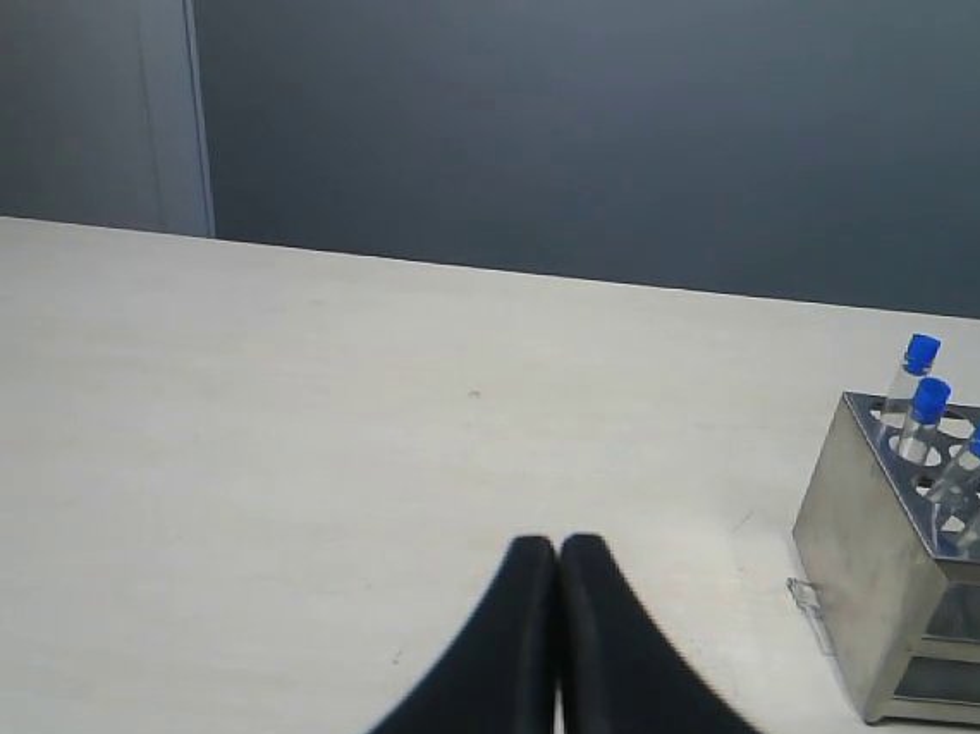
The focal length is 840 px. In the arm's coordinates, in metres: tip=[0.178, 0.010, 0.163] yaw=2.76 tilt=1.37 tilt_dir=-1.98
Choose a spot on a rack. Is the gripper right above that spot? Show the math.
Rack: pixel (869, 576)
Where the gripper would land: below the picture
Gap right in the picture: about 0.157 m
Gap up in the picture: about 0.176 m
Picture right, in the arm's axes = (cos(yaw), sin(yaw)) = (cos(2.76), sin(2.76)) = (-0.928, 0.372)
Picture up, in the arm's axes = (-sin(yaw), cos(yaw)) = (-0.372, -0.928)
Move = gap right * picture right + gap up * picture up = 0.157 * (-0.928, 0.372) + 0.176 * (-0.372, -0.928) = (-0.211, -0.105) m
Goal = tip + move = (0.178, 0.010) + (-0.211, -0.105) = (-0.033, -0.095) m
Length of the move = sqrt((-0.211)^2 + (-0.105)^2) = 0.236 m
Lined up (within 0.02 m)? 0.236 >= 0.02, so no
